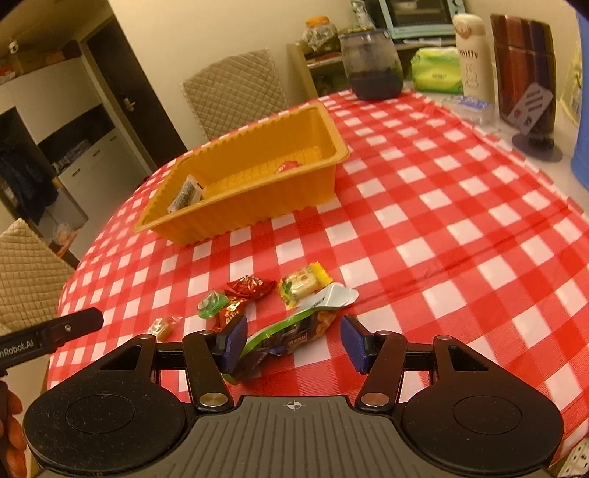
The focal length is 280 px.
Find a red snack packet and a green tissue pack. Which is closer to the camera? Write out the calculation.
Red snack packet: pixel (252, 288), depth ≈ 24.5 cm
Green tissue pack: pixel (436, 67), depth ≈ 44.3 cm
Compare the depths: 24.5 < 44.3
Closer: red snack packet
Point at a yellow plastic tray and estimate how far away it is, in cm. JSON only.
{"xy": [236, 168], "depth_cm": 44.9}
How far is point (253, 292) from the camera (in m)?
0.244
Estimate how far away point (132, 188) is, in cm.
260.9
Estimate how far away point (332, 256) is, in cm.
25.8
